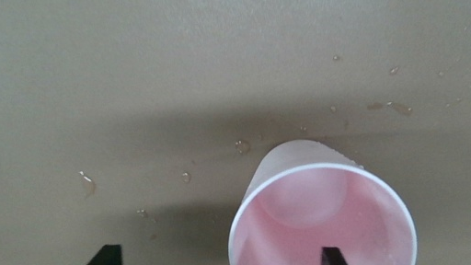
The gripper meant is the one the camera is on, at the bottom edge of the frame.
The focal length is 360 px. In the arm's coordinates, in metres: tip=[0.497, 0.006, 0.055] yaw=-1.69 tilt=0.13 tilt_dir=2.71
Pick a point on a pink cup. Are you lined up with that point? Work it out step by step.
Pink cup: pixel (310, 200)
Spot straight below the gripper: (232, 196)
Error right in the image ≈ 0.049 m
Error up in the image ≈ -0.002 m
Image right, in the arm's axes = (cos(yaw), sin(yaw)) = (cos(-1.69), sin(-1.69)) = (-0.119, -0.993)
Image up, in the arm's axes = (-sin(yaw), cos(yaw)) = (0.993, -0.119)
Move = error right × image right + error up × image up = 0.049 × (-0.119, -0.993) + (-0.002) × (0.993, -0.119) = (-0.008, -0.048) m
Target = tip + move = (0.497, 0.006) + (-0.008, -0.048) = (0.489, -0.042) m
Distance to move = √((-0.008)² + (-0.048)²) = 0.049 m
Lined up (within 0.02 m)? 0.049 ≥ 0.02, so no
